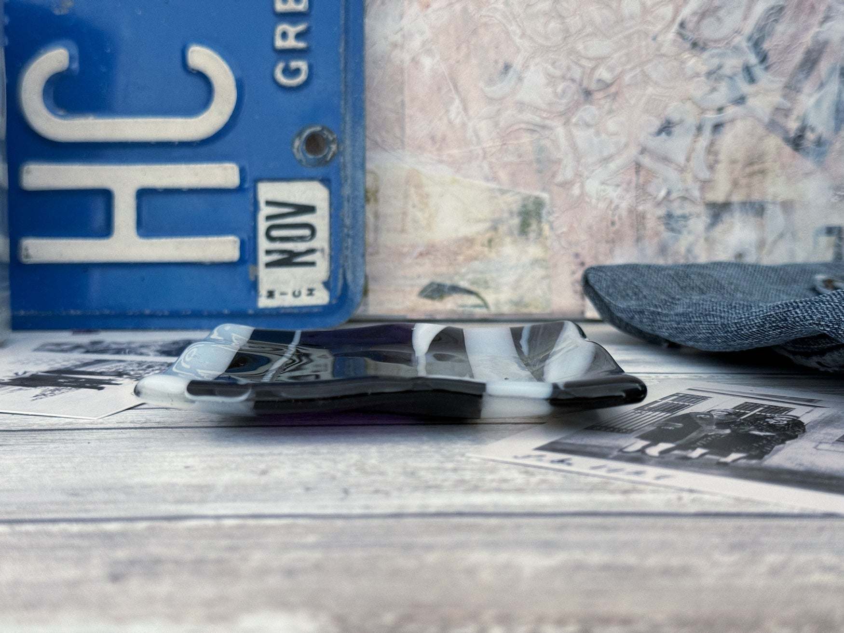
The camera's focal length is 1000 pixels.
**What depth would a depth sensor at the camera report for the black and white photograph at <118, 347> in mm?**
325 millimetres

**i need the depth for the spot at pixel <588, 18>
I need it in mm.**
373 millimetres

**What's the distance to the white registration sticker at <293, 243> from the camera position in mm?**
359 millimetres

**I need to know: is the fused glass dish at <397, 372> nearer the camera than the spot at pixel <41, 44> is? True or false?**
true

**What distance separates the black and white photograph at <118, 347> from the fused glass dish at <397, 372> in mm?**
129 millimetres

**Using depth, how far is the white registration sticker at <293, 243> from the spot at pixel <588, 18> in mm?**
139 millimetres

